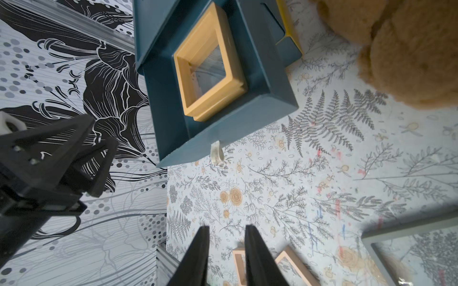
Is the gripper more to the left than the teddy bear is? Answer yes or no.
yes
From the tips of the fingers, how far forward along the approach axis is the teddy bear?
0.109 m
